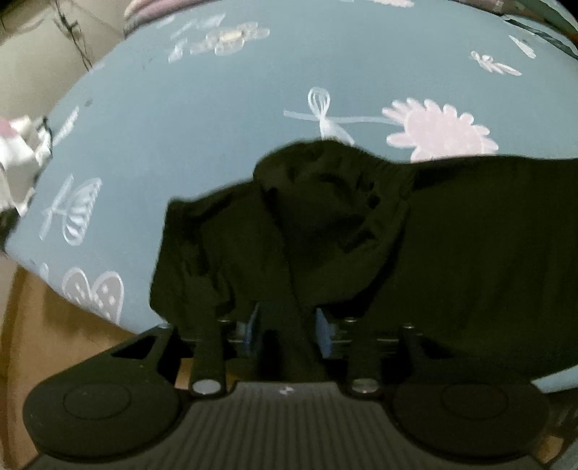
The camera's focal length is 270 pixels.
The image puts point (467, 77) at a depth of 11.7 inches.
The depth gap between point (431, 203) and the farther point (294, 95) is 5.4 inches.
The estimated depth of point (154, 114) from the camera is 14.4 inches.
